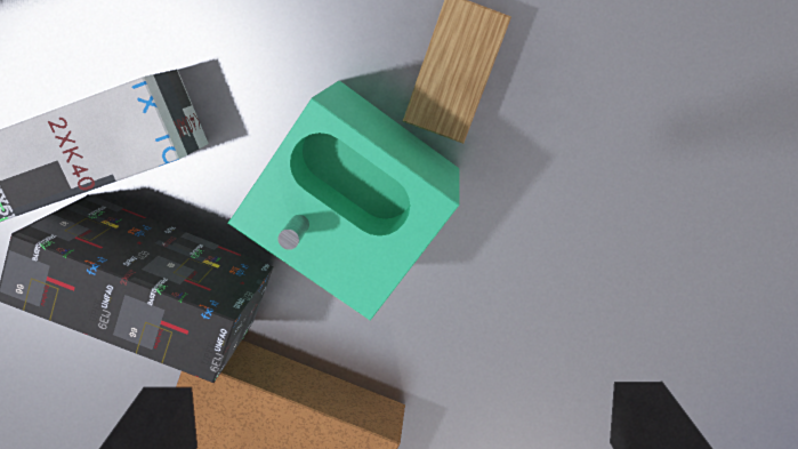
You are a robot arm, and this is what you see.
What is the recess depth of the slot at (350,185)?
Roughly 2.9 centimetres
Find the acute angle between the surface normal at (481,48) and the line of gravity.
Roughly 0°
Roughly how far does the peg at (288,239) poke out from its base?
Roughly 2.4 centimetres
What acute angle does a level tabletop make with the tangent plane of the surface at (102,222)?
Roughly 90°
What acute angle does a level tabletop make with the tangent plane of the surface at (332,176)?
Roughly 0°
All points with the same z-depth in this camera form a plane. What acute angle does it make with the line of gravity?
Roughly 74°
